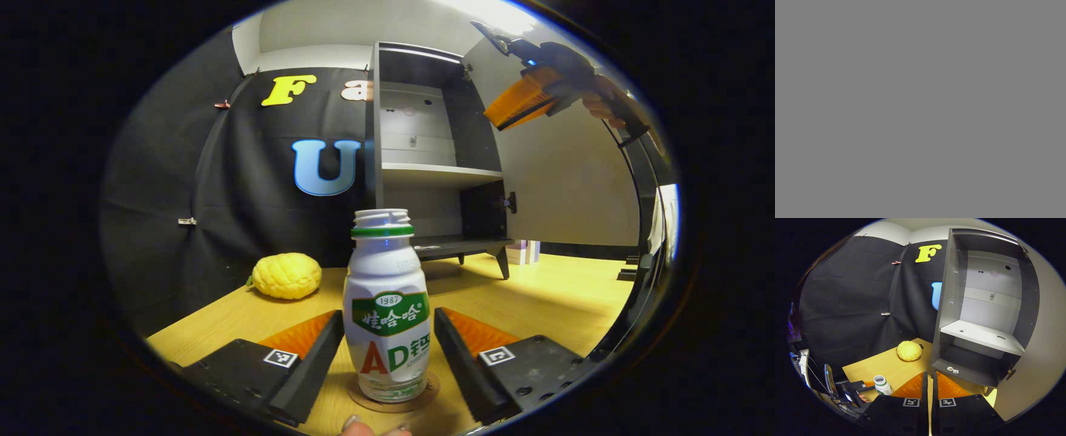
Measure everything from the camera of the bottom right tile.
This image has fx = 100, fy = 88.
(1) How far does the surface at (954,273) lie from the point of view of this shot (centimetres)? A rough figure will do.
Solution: 33
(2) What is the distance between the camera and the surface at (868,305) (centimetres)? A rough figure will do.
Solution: 85
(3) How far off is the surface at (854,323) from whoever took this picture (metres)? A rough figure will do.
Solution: 0.84
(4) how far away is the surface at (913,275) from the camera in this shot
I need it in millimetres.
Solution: 888
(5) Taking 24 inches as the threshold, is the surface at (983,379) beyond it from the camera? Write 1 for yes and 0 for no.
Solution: 0
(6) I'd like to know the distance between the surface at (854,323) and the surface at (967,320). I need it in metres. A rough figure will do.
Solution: 1.00
